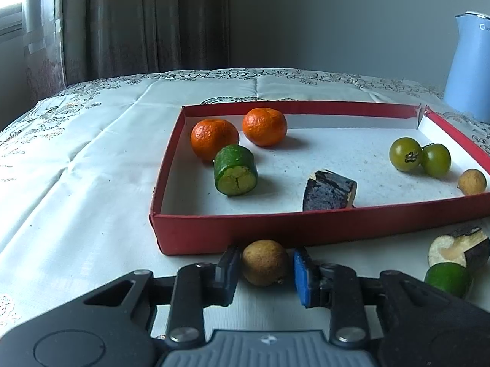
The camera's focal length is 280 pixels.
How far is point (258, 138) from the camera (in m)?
0.276
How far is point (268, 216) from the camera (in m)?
0.155
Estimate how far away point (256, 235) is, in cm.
16.3
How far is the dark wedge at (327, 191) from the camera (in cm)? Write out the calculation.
True size: about 3.4 cm
Endpoints: (304, 191), (356, 191)
Size in pixels = 356 - 304 = 52 px
Depth = focal length * true size / size in pixels = 280 * 3.4 / 52 = 18.3 cm
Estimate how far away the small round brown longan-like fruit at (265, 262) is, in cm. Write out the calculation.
True size: about 2.6 cm
Endpoints: (265, 239), (265, 287)
Size in pixels = 287 - 239 = 48 px
Depth = focal length * true size / size in pixels = 280 * 2.6 / 48 = 15.2 cm
